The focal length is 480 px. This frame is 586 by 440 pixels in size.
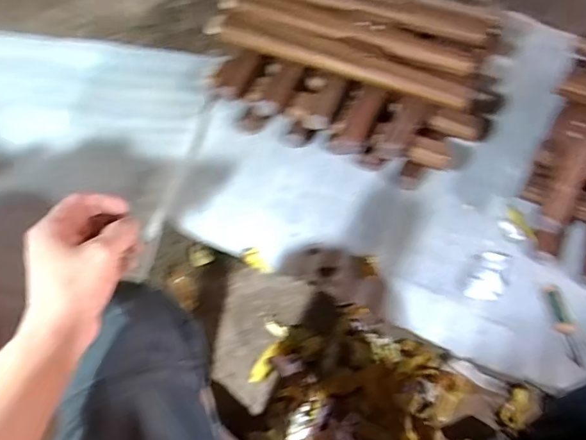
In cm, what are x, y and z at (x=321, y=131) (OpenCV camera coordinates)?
(6.3, -19.1, 103.1)

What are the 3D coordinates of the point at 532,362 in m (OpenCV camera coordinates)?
(0.386, 0.230, 0.755)

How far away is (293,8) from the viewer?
1081 millimetres

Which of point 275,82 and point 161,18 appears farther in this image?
point 161,18

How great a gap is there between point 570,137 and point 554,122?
14.2 cm

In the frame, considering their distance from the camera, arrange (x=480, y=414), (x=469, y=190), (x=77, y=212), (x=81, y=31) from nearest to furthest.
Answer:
(x=77, y=212), (x=480, y=414), (x=469, y=190), (x=81, y=31)

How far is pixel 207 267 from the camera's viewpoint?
3.468 ft

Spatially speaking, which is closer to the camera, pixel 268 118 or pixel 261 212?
pixel 261 212

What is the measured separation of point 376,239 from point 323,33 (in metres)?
0.474

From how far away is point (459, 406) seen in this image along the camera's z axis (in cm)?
88.2

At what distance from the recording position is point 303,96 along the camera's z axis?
39.52 inches

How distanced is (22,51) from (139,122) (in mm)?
382

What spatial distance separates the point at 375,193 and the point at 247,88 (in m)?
0.367

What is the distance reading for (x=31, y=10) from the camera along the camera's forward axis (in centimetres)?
165.8

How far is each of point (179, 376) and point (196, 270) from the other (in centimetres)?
58.5

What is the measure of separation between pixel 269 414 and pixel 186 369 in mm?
433

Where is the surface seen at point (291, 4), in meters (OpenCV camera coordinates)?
(-0.004, -0.489, 1.087)

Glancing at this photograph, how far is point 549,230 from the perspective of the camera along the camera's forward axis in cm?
86.2

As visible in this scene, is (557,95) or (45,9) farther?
(45,9)

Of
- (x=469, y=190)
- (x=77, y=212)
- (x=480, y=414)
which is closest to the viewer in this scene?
(x=77, y=212)

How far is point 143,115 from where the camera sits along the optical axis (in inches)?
43.43

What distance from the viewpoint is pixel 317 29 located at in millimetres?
1043

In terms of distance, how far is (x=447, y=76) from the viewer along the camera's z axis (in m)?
1.009
